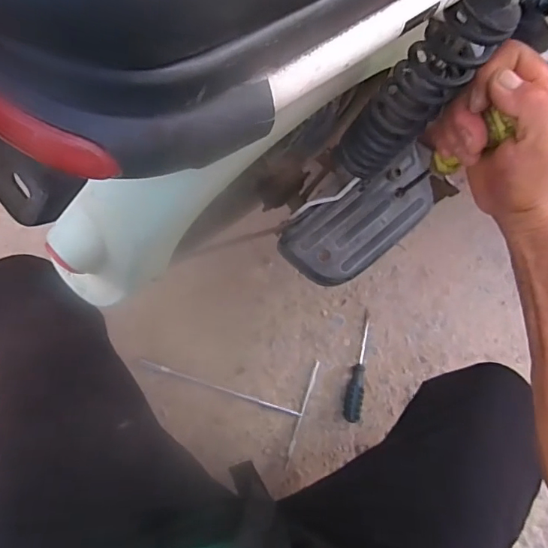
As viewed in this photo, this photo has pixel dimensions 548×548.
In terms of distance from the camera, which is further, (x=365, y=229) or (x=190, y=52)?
(x=365, y=229)

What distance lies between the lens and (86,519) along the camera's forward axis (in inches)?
17.79

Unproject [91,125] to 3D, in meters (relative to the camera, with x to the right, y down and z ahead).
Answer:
(-0.047, -0.038, 0.121)

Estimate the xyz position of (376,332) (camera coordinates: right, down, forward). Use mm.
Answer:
(180, 102, 826)

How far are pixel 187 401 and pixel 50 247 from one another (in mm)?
500

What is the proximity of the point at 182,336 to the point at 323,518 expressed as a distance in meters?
0.408

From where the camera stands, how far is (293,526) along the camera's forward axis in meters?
0.489

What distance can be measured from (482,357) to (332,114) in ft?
1.881

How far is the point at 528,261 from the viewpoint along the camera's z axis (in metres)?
0.345

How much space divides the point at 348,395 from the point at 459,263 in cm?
32.9

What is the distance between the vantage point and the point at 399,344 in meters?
0.834

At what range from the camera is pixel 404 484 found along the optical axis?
0.526 metres

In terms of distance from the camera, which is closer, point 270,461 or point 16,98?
point 16,98

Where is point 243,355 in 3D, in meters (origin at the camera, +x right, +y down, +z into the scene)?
(-0.052, 0.139, 0.804)

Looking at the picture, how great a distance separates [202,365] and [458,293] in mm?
485

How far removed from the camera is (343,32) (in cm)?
15.5

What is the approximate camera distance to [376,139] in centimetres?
36.7

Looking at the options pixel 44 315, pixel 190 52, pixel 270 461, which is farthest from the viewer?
pixel 270 461

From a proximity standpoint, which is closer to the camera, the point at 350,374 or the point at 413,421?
the point at 413,421

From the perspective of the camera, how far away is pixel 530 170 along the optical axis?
307mm

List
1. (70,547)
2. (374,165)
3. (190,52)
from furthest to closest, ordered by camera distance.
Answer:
(70,547)
(374,165)
(190,52)

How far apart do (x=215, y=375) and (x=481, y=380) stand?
1.389ft

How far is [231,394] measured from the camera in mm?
798
